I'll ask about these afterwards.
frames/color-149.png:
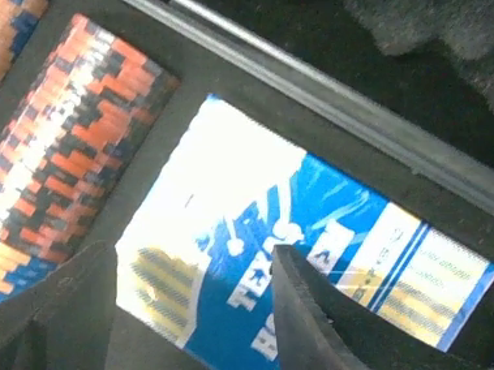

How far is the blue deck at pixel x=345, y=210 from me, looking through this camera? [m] 0.152
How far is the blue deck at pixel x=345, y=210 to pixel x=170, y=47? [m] 0.072
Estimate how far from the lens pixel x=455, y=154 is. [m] 0.151
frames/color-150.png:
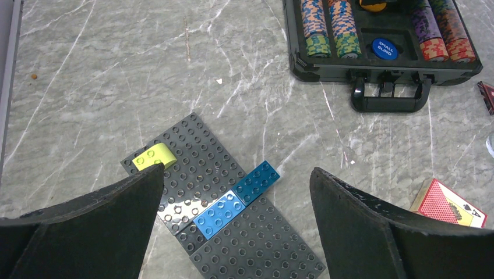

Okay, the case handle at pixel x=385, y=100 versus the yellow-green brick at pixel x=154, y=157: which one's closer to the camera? yellow-green brick
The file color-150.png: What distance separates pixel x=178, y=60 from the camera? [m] 0.440
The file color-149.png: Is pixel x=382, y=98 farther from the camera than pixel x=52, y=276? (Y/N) Y
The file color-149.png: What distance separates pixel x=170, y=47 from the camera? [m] 0.171
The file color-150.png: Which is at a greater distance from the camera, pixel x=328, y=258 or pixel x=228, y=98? pixel x=228, y=98
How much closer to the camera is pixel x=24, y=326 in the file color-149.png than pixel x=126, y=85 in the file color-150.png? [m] 0.327
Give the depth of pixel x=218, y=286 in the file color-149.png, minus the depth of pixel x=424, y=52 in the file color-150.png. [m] -0.273
